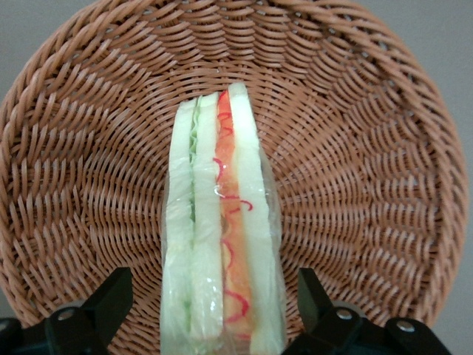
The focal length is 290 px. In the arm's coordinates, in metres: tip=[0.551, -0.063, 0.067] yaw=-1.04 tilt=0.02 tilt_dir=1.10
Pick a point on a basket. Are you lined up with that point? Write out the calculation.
Basket: pixel (383, 147)
Where the gripper would land: (217, 273)
Offset right in the image ~ 0.110 m
Offset up in the image ~ 0.069 m
Image right, in the arm's axes = (cos(yaw), sin(yaw)) = (cos(-1.04), sin(-1.04)) = (0.506, -0.862)
Image up, in the arm's axes = (-sin(yaw), cos(yaw)) = (0.862, 0.506)
Move = offset right * image right + offset up * image up = 0.110 * (0.506, -0.862) + 0.069 * (0.862, 0.506) = (0.115, -0.060) m
Target = tip + move = (0.551, -0.063) + (0.115, -0.060) = (0.666, -0.123) m
Distance to move = sqrt(0.115**2 + (-0.060)**2) = 0.130 m
Lined up (within 0.02 m)? 0.130 >= 0.02, so no
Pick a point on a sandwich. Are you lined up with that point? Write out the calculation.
Sandwich: pixel (221, 237)
Where the gripper would land: (217, 273)
Offset right in the image ~ 0.006 m
Offset up in the image ~ 0.034 m
Image right, in the arm's axes = (cos(yaw), sin(yaw)) = (cos(-1.04), sin(-1.04)) = (0.506, -0.862)
Image up, in the arm's axes = (-sin(yaw), cos(yaw)) = (0.862, 0.506)
Move = offset right * image right + offset up * image up = 0.006 * (0.506, -0.862) + 0.034 * (0.862, 0.506) = (0.032, 0.012) m
Target = tip + move = (0.551, -0.063) + (0.032, 0.012) = (0.583, -0.051) m
Distance to move = sqrt(0.032**2 + 0.012**2) = 0.034 m
Lined up (within 0.02 m)? 0.034 >= 0.02, so no
